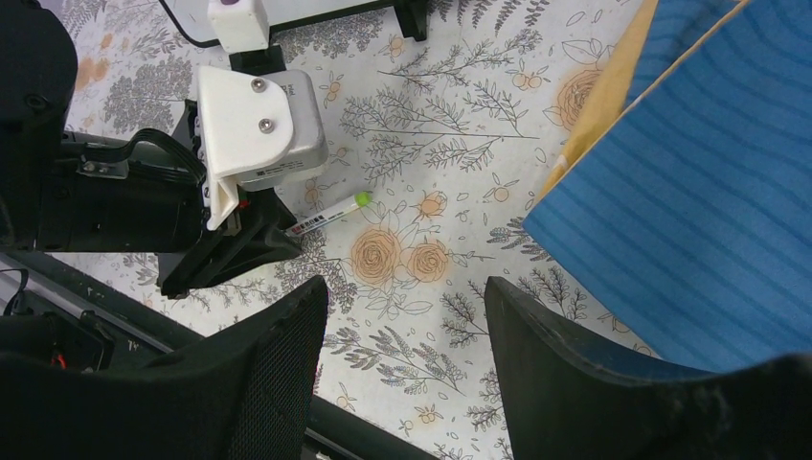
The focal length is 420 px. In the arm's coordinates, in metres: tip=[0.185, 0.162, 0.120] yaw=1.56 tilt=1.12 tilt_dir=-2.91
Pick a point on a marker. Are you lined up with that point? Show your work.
Marker: pixel (356, 201)
Spot straight below the gripper: (494, 296)
Offset right in the image ≈ -0.096 m
Offset up in the image ≈ 0.070 m
Image right, in the arm's axes = (cos(yaw), sin(yaw)) = (cos(1.56), sin(1.56)) = (0.011, 1.000)
Image up, in the arm's axes = (-sin(yaw), cos(yaw)) = (-1.000, 0.011)
Move = offset right · image right + offset up · image up = -0.096 · (0.011, 1.000) + 0.070 · (-1.000, 0.011) = (-0.071, -0.095) m
New position = tip + move = (0.185, 0.162) + (-0.071, -0.095) = (0.114, 0.067) m
Length of the move = √((-0.071)² + (-0.095)²) = 0.119 m
Lined up (within 0.02 m)? 0.119 ≥ 0.02, so no
